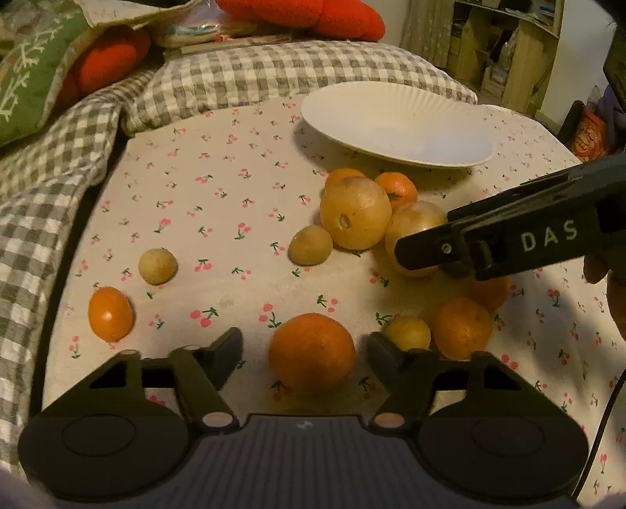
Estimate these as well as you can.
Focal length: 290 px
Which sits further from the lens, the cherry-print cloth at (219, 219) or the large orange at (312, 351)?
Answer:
The cherry-print cloth is the more distant one.
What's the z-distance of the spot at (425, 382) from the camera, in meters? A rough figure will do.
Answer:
Roughly 0.07 m from the viewpoint.
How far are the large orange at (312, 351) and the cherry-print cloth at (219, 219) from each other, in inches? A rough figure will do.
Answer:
6 in or so.
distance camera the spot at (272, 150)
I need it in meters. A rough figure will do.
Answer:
Roughly 0.29 m from the viewpoint.
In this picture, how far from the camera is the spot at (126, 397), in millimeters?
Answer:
It's roughly 60 mm from the lens.
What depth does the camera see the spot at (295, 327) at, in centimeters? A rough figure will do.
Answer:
The camera is 14 cm from the spot at (295, 327).
